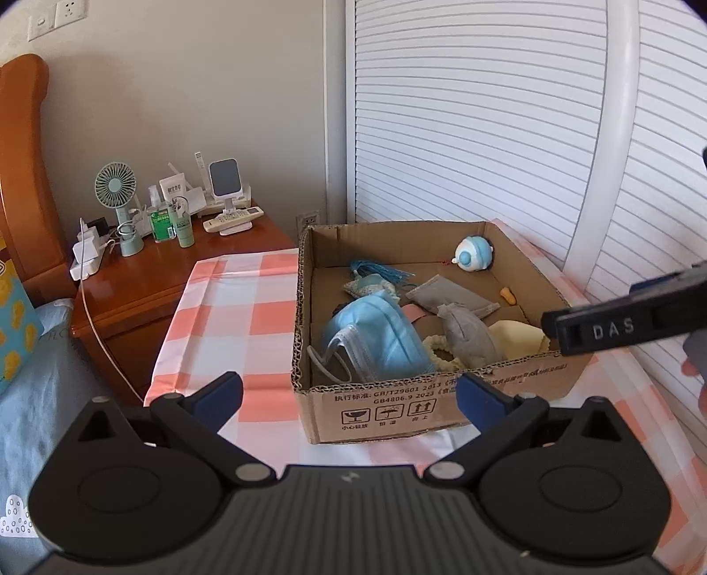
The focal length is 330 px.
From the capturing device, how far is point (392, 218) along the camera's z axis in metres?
0.91

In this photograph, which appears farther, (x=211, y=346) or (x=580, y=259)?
(x=580, y=259)

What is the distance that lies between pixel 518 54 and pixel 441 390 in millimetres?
559

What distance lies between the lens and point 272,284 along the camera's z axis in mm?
427

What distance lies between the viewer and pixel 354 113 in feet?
2.88

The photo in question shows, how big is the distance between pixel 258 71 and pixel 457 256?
76.3cm

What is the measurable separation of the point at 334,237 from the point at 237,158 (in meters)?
0.63

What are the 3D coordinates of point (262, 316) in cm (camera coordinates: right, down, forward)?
(-10.1, 2.2, 37.8)

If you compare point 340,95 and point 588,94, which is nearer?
point 588,94

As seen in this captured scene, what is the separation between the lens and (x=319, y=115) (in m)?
0.89

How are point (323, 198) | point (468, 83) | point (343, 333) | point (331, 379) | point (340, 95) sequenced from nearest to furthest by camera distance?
point (343, 333) → point (331, 379) → point (468, 83) → point (340, 95) → point (323, 198)

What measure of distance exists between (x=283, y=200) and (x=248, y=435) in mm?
868

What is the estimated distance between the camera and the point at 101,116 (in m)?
0.56

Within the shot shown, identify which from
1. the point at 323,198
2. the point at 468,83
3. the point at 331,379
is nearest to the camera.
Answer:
the point at 331,379

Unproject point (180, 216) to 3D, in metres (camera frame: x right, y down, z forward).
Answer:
(-0.340, -0.165, 0.594)

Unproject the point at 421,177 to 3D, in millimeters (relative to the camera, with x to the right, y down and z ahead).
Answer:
(176, -290, 744)

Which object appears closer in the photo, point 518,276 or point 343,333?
point 343,333

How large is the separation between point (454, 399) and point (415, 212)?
0.66 m

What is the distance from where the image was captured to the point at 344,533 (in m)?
0.04

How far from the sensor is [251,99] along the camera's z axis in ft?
2.52

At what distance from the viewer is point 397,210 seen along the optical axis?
0.87 m

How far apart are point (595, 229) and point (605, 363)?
0.687 ft

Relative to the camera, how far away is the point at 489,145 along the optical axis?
1.768ft
